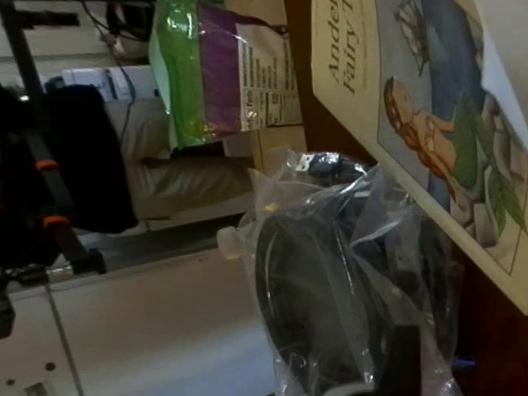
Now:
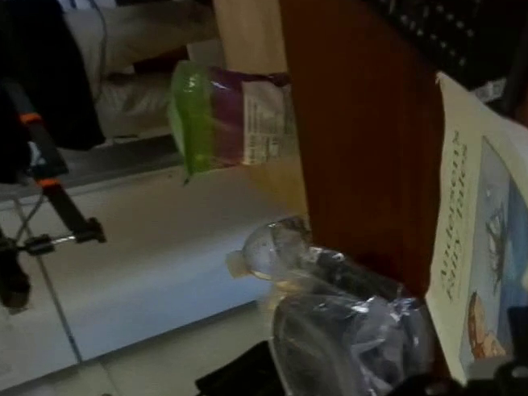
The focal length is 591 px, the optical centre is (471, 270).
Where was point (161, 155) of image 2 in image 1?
[193, 241]
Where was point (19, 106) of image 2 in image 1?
[37, 155]
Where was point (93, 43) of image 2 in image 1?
[129, 126]
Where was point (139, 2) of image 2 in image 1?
hidden
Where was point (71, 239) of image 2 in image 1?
[67, 269]
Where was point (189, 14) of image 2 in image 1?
hidden
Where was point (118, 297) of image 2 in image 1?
[143, 386]
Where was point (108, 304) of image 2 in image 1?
[133, 394]
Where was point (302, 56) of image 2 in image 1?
out of view
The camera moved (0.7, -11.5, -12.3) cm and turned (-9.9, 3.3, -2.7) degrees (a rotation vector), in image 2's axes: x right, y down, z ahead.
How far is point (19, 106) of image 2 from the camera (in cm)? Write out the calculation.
Same point in image 1: (37, 155)
Lens distortion: small
Corrected for the turn = (37, 155) rotated by (9.9, -3.3, 2.7) degrees = (-35, 12)
Disparity in y = 12 - 106 = -94 px
Pixels from centre = 12 - 270 = -258 px
Depth = (focal length * move down - pixels from centre * move ahead) / disparity = (591 * (-11.5) - (-258) * (-12.3)) / (-94) = (-6796.5 - 3173.4) / (-94) = -9969.9 / (-94) = 106.1 cm
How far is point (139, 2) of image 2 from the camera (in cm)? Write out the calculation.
Same point in image 1: hidden, so can't triangulate
Depth: about 207.5 cm
